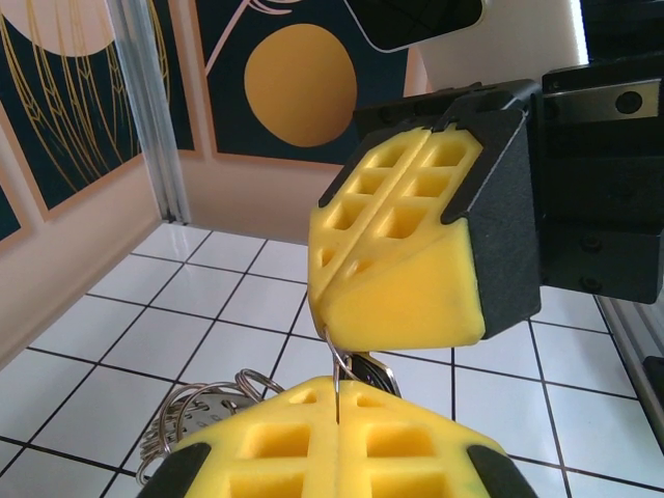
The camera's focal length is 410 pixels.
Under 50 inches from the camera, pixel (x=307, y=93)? yes
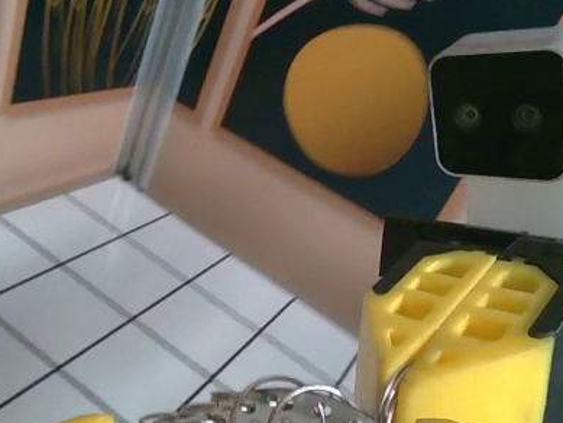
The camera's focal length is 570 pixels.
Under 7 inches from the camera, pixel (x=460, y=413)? yes
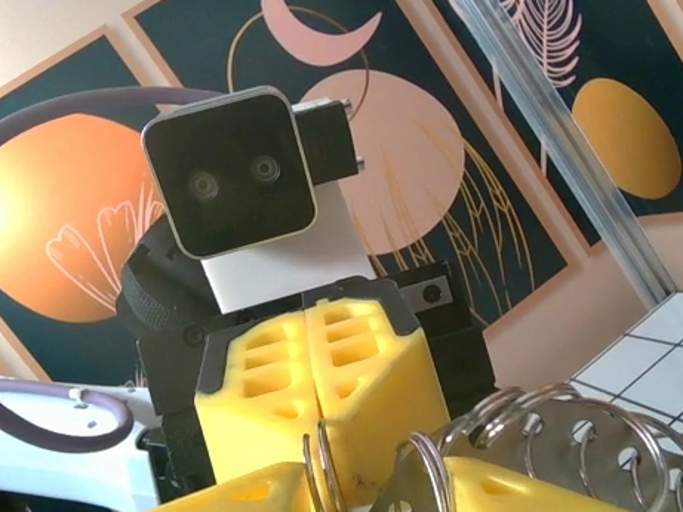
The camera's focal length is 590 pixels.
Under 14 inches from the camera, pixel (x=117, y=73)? no
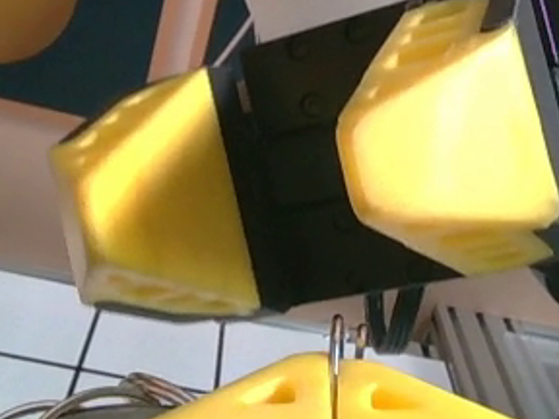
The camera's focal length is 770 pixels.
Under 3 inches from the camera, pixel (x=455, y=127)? no
